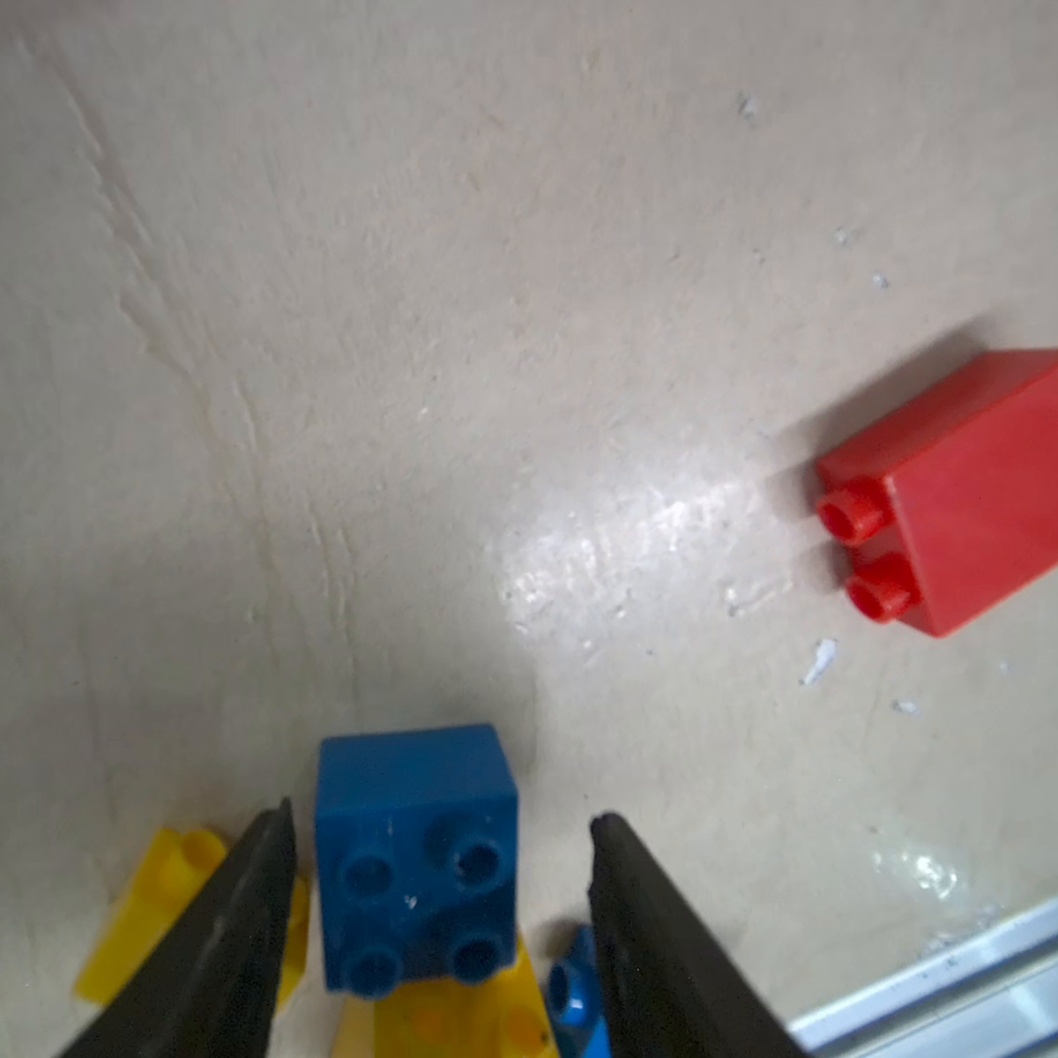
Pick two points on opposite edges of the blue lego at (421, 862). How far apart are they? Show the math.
Physical span ≈ 3.0 cm
Opposite edges: (318, 870), (515, 855)
Span in the image = √((515 - 318)² + (870 - 855)²) = 198 px
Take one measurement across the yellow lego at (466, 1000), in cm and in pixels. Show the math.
Physical span ≈ 2.8 cm
Opposite edges: (380, 1000), (541, 1000)
Span in the image = 541 - 380 = 161 px
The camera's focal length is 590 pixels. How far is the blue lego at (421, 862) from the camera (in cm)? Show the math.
Depth = focal length × physical span / span in the image = 590 × 3.0 / 198 = 8.9 cm
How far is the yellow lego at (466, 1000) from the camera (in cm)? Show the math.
Depth = focal length × physical span / span in the image = 590 × 2.8 / 161 = 10.3 cm
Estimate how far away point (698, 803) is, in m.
0.120
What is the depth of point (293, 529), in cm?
9.9
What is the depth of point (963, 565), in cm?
9.9
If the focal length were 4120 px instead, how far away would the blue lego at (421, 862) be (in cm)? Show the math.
Depth = focal length × physical span / span in the image = 4120 × 3.0 / 198 = 62.4 cm
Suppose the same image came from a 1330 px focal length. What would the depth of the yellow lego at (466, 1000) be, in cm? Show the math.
Depth = focal length × physical span / span in the image = 1330 × 2.8 / 161 = 23.1 cm
